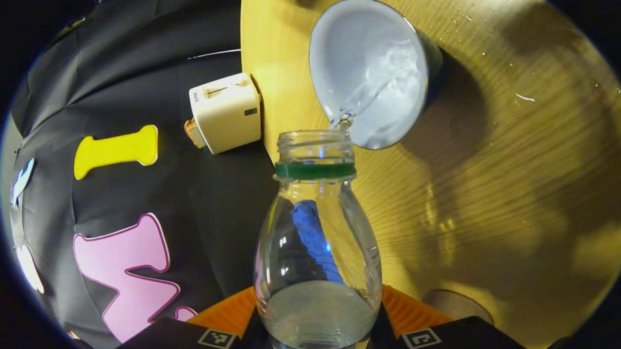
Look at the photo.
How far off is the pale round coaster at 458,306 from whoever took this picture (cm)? 15.8 cm
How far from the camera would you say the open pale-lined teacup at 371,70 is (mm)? 103 mm
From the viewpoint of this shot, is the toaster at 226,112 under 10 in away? No
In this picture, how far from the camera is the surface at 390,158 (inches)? 7.5 in
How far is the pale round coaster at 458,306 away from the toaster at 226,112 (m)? 0.562 m
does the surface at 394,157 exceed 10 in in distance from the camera No
